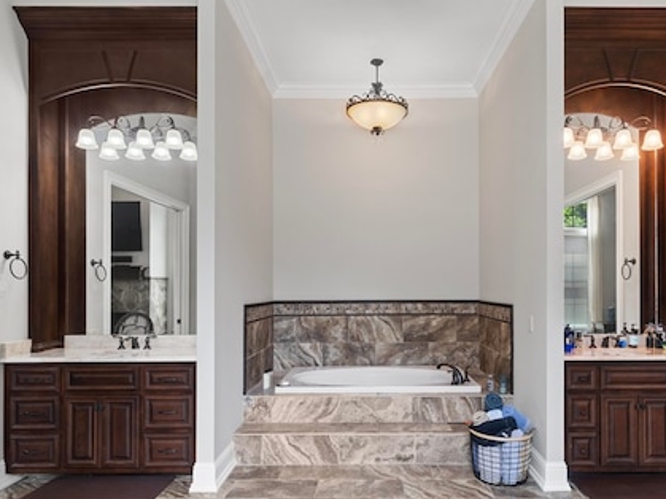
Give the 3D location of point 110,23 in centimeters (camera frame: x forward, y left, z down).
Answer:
(402, 151, -155)

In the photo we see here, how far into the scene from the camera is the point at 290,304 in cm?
550

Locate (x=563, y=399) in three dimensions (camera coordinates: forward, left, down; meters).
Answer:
(3.39, -1.48, 0.96)

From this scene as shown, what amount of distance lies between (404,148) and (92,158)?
2.80 metres

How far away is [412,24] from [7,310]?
11.4 ft

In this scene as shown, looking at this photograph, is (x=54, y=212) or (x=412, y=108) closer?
(x=54, y=212)

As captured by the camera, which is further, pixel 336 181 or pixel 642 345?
pixel 336 181

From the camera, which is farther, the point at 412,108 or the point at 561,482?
the point at 412,108

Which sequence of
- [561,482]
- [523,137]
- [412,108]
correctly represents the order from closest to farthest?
1. [561,482]
2. [523,137]
3. [412,108]

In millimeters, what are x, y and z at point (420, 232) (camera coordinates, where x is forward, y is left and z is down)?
(5509, -884, -162)

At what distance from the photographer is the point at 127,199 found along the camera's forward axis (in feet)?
14.5

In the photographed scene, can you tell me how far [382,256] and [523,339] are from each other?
77.7 inches

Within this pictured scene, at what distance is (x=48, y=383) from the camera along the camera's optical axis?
3696 mm

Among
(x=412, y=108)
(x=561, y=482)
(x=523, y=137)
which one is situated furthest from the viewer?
(x=412, y=108)

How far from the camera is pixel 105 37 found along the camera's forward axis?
4.10 metres

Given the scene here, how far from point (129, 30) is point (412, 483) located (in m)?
3.63

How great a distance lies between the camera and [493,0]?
3.91 meters

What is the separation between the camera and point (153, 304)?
4304 mm

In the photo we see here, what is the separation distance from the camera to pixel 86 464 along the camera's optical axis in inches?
145

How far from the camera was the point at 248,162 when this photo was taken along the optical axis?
4529 mm

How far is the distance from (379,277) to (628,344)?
93.7 inches

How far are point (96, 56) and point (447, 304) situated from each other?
361 centimetres

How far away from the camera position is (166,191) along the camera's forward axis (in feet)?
14.4
